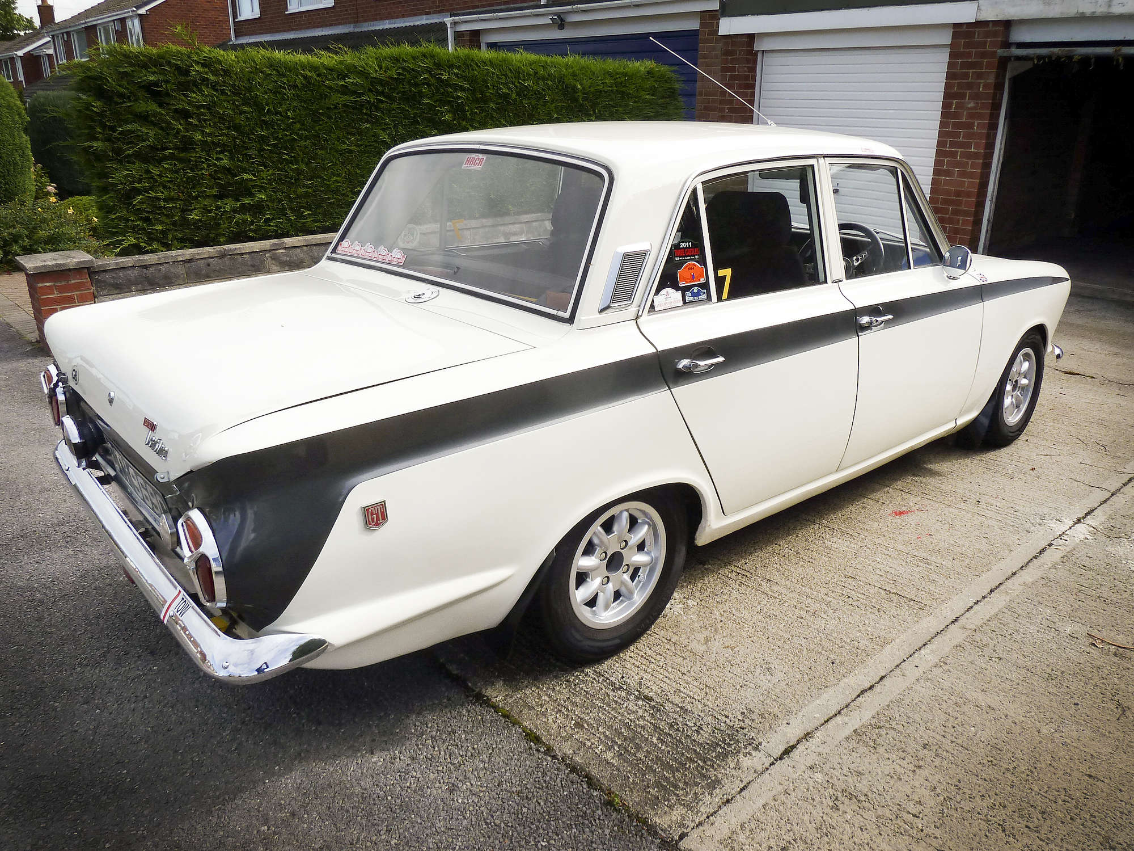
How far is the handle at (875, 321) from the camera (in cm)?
257.6
